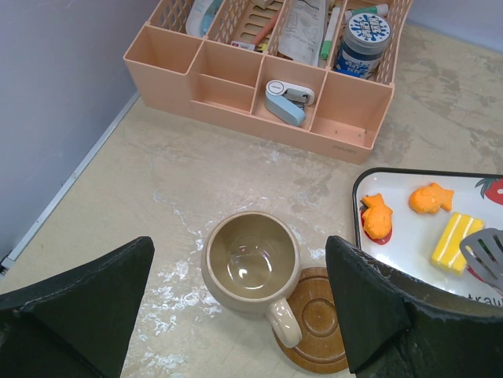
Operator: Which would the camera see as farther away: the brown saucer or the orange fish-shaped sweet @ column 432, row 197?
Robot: That would be the orange fish-shaped sweet.
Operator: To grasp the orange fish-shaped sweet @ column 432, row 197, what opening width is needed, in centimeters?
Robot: Around 4 centimeters, I'd say.
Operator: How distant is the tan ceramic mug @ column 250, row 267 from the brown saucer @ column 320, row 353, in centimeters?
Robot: Close to 12 centimeters.
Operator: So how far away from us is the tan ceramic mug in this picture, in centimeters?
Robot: Close to 35 centimeters.
